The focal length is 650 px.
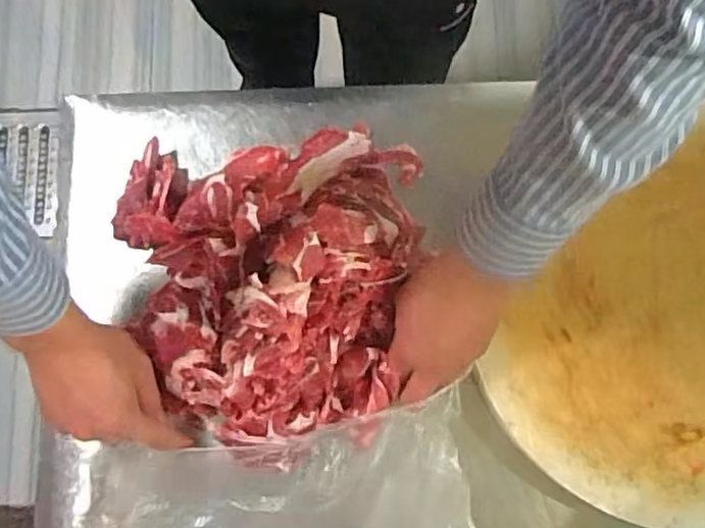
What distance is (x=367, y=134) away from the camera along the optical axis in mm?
639

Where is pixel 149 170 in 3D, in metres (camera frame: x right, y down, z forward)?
(-0.189, -0.087, 0.599)

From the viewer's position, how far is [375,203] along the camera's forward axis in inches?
23.55

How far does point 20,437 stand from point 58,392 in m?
0.97

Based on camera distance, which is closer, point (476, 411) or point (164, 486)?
point (164, 486)

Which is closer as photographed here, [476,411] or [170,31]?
[476,411]

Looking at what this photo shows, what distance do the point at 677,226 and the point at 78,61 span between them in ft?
4.31

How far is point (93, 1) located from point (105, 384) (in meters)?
1.26

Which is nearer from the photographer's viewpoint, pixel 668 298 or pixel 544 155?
pixel 544 155

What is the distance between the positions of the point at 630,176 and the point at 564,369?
0.23m

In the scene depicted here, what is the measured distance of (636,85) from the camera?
356 millimetres

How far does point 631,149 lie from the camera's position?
15.20 inches

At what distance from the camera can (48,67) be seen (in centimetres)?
143.2

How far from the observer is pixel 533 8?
148.7 centimetres

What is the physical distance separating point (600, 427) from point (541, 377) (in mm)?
65

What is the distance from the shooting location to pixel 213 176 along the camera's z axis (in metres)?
0.59

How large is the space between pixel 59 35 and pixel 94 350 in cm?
120.5

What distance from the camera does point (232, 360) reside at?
540 millimetres

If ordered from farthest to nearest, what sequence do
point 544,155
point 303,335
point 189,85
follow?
point 189,85 > point 303,335 > point 544,155

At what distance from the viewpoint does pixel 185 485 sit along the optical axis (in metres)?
0.54

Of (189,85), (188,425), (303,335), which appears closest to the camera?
(303,335)

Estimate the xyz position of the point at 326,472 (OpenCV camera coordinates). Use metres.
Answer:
(-0.021, 0.174, 0.542)

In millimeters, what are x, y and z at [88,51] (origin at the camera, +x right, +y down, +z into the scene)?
(-595, -479, 1449)
